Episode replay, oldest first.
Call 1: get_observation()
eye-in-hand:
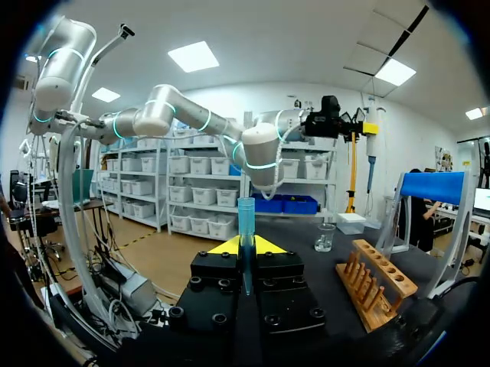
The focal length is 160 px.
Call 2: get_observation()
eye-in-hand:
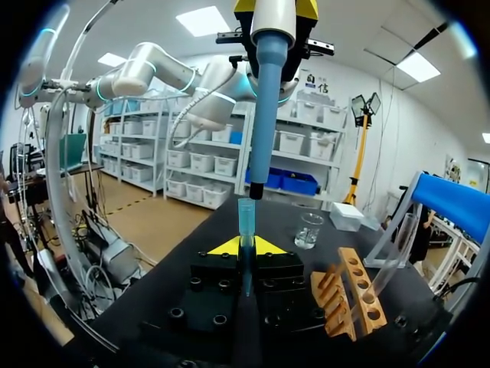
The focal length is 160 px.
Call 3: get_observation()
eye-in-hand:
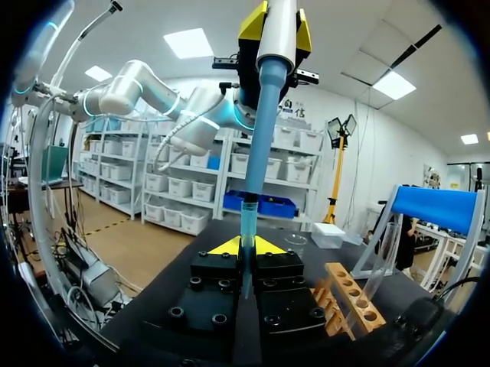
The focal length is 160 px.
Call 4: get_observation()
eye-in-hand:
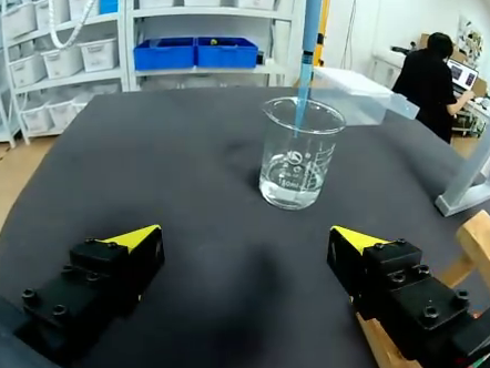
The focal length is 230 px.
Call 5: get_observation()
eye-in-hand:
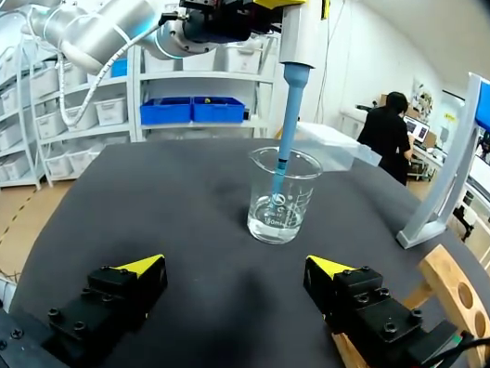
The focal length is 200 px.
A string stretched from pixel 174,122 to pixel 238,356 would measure 1.57 m.
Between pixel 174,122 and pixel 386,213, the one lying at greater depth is pixel 174,122.
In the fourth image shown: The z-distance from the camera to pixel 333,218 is 0.20 m.
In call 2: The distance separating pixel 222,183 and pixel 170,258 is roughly 2.13 m.
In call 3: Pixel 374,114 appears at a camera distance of 2.21 m.
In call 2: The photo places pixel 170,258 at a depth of 0.28 m.
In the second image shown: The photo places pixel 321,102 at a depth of 2.02 m.
